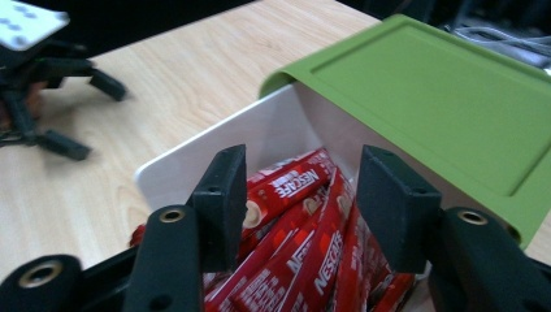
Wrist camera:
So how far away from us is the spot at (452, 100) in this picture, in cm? 15.8 cm
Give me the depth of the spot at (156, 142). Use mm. 312 mm
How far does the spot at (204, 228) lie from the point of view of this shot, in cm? 7.3 cm
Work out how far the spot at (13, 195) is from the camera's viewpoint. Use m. 0.267 m
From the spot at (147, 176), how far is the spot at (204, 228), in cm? 9.0 cm
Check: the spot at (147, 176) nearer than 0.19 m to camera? yes
